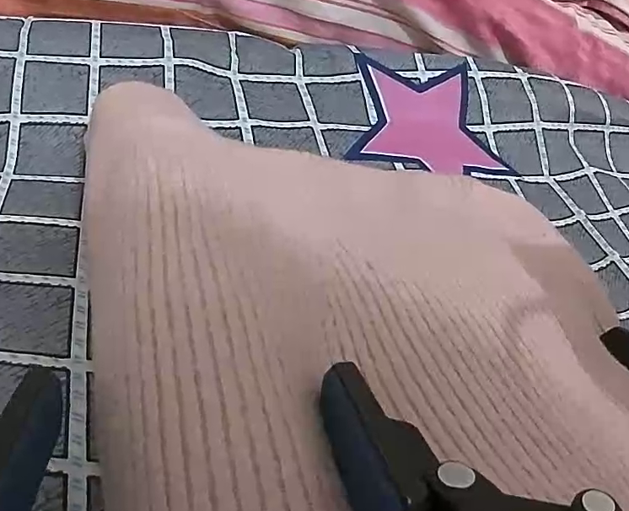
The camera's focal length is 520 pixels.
1. how far away is the point at [249, 384] from the camera in this shot
Measure in cm. Format: JSON
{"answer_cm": 11.5}
2. What's the depth of the point at [603, 131] in this frame (cm)? Format: JSON
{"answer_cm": 36.7}
3. Could you figure out which of the point at [443, 252] and the point at [33, 113] is farther away? Format: JSON
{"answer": "point at [33, 113]"}
4. Please report the distance between the lens and the point at [287, 214]. Measure in cm. Format: JSON
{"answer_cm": 17.5}
5. Depth reading at the point at [39, 118] (cm)? Format: JSON
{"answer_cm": 23.8}
6. Tell me the distance from the viewpoint to the point at [83, 471]. Measure in cm. Format: JSON
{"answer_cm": 12.1}
7. What's the straight distance from the point at [249, 384] over to the point at [33, 113] (cm)? Format: JSON
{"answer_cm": 20.9}
8. What is the distance between the point at [39, 118] and the point at [83, 471], measured point to point (cm)? Format: JSON
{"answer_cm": 19.6}
